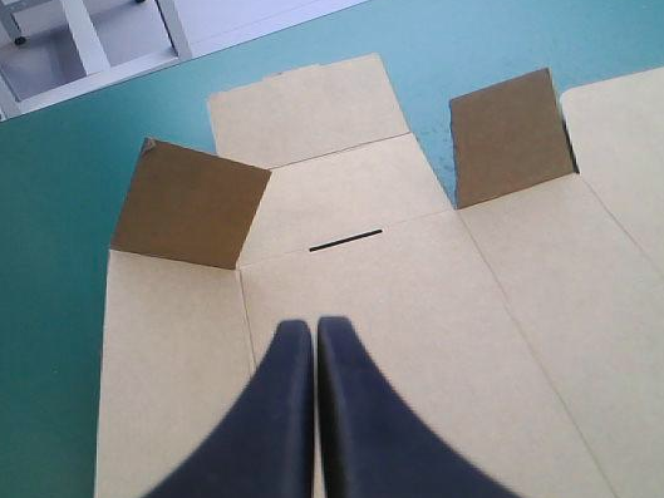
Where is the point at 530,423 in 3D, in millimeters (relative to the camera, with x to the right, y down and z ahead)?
(113, 99, 371)

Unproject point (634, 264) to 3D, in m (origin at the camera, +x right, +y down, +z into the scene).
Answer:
(0.204, 0.009, 0.434)

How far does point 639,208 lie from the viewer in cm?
46.6

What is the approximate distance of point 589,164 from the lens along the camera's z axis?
1.645 feet

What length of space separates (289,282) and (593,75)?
0.348m

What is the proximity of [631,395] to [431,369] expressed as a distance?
113 millimetres

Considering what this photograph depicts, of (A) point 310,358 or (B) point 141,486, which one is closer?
(A) point 310,358

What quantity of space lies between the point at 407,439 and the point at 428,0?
27.81 inches

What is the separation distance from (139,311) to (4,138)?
1.150ft

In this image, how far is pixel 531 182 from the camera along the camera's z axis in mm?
497

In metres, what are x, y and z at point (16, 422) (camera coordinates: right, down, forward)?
(-0.208, 0.114, 0.416)

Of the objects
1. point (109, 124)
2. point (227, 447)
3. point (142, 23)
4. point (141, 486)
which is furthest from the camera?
point (142, 23)

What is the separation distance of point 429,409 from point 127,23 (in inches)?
81.23

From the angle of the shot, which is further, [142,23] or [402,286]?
[142,23]

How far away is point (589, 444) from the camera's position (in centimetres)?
36.0

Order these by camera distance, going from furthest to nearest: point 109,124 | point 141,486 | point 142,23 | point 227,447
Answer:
point 142,23, point 109,124, point 141,486, point 227,447

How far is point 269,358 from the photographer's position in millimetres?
101

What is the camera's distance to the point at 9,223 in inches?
21.72

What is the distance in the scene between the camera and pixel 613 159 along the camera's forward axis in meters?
0.501

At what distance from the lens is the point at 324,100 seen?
602mm

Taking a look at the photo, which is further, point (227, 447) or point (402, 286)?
point (402, 286)

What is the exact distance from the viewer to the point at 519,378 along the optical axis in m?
0.390

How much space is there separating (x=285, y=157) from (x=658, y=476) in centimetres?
35.8
